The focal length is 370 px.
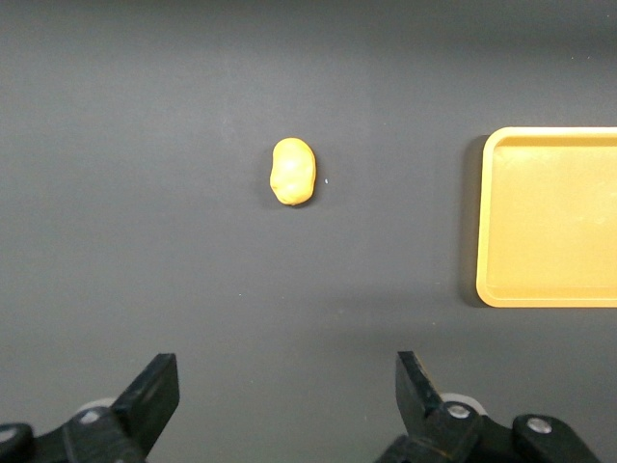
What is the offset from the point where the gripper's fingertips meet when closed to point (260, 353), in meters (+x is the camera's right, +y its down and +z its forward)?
(-0.070, 0.124, 0.426)

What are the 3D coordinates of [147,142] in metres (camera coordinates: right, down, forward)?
(-0.245, -0.139, 0.555)

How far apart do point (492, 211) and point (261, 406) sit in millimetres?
471

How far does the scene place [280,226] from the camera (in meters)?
0.57

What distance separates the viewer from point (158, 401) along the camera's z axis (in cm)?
13.2

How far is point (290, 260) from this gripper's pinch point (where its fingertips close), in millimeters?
411

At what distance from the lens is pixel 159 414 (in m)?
0.13

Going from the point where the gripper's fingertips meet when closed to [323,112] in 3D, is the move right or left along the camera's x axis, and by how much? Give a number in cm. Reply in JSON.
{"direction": "right", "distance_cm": 2.8}

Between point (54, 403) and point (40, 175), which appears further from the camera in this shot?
point (54, 403)

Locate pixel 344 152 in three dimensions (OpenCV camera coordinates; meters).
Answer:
(0.049, -0.123, 0.555)

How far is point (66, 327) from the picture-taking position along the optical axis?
0.59 metres

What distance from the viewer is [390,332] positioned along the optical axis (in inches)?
23.03

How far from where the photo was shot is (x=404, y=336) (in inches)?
23.05

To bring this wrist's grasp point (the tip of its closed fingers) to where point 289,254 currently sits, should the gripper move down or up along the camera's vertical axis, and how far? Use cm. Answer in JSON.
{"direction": "up", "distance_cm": 3.4}

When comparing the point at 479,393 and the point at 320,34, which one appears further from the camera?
the point at 479,393

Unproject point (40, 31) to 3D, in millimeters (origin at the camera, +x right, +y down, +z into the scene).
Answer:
(-392, -296, 538)

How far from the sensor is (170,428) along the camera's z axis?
0.61 m

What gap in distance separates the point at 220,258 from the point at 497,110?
0.47 meters

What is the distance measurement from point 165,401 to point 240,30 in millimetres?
538

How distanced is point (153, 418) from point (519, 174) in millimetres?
578

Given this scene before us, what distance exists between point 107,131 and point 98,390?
410 mm

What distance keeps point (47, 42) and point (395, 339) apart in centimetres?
68.1

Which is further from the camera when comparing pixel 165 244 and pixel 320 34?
pixel 165 244

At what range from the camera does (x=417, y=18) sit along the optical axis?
1.747 feet

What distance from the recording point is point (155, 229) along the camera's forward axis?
0.57 metres
